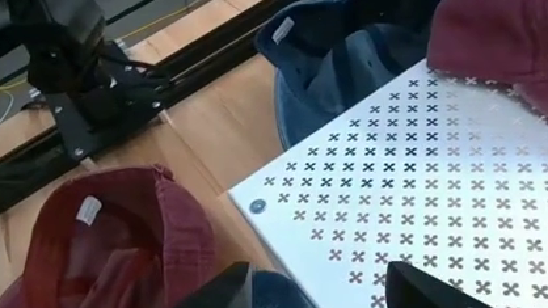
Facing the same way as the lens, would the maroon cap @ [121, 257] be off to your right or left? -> left
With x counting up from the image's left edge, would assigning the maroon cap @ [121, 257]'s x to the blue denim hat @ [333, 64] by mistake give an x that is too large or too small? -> too small
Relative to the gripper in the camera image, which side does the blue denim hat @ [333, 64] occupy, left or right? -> right
